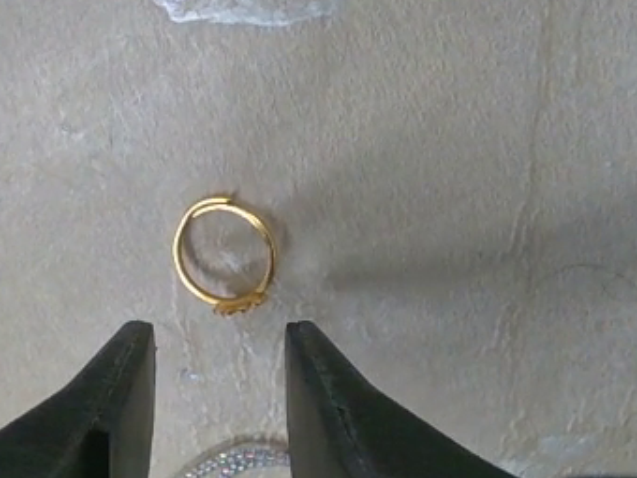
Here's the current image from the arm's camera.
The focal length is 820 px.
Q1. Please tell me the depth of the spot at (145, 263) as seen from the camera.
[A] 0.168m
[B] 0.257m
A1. [A]

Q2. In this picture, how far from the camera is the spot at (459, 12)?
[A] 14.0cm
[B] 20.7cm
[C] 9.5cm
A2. [A]

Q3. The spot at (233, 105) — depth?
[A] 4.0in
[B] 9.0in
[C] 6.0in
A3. [C]

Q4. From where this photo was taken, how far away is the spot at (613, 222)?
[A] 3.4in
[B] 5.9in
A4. [B]

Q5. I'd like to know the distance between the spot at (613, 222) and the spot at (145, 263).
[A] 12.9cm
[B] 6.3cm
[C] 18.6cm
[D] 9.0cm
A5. [D]

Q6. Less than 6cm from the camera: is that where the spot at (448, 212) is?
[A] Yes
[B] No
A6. [B]

